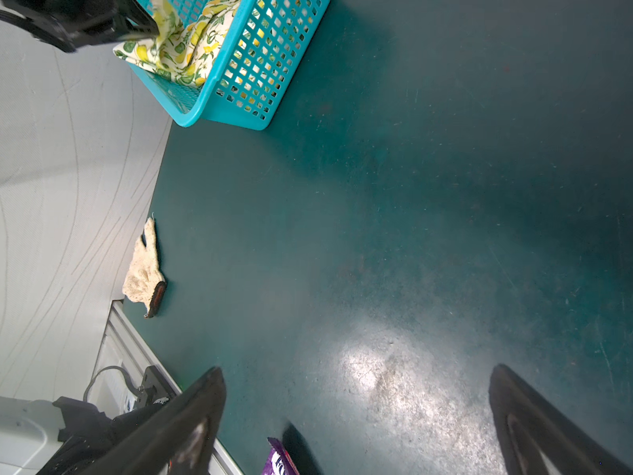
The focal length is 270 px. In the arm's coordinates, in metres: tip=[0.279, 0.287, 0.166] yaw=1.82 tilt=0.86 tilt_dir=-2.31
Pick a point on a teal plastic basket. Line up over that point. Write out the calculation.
Teal plastic basket: at (272, 28)
Where the gripper would land: (450, 331)
Gap right in the image ≈ -0.156 m
Gap up in the image ≈ 0.308 m
Image right, in the arm's axes = (cos(yaw), sin(yaw)) = (cos(1.82), sin(1.82)) = (-0.247, 0.969)
Image up, in the arm's axes = (-sin(yaw), cos(yaw)) = (-0.969, -0.247)
Move = gap right · image right + gap up · image up = -0.156 · (-0.247, 0.969) + 0.308 · (-0.969, -0.247) = (-0.260, -0.227) m
Goal = tip + move = (0.279, 0.287) + (-0.260, -0.227) = (0.019, 0.060) m
Distance to move = √((-0.260)² + (-0.227)²) = 0.345 m
Lined up to begin with (within 0.02 m)? 0.345 ≥ 0.02, so no
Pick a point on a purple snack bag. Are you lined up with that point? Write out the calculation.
Purple snack bag: at (278, 457)
Where the gripper would land: (450, 331)
Gap right in the image ≈ -0.176 m
Gap up in the image ≈ -0.124 m
Image right, in the arm's axes = (cos(yaw), sin(yaw)) = (cos(1.82), sin(1.82)) = (-0.247, 0.969)
Image up, in the arm's axes = (-sin(yaw), cos(yaw)) = (-0.969, -0.247)
Move = gap right · image right + gap up · image up = -0.176 · (-0.247, 0.969) + (-0.124) · (-0.969, -0.247) = (0.164, -0.140) m
Goal = tip + move = (0.279, 0.287) + (0.164, -0.140) = (0.443, 0.147) m
Distance to move = √(0.164² + (-0.140)²) = 0.216 m
Lined up (within 0.02 m)? 0.216 ≥ 0.02, so no
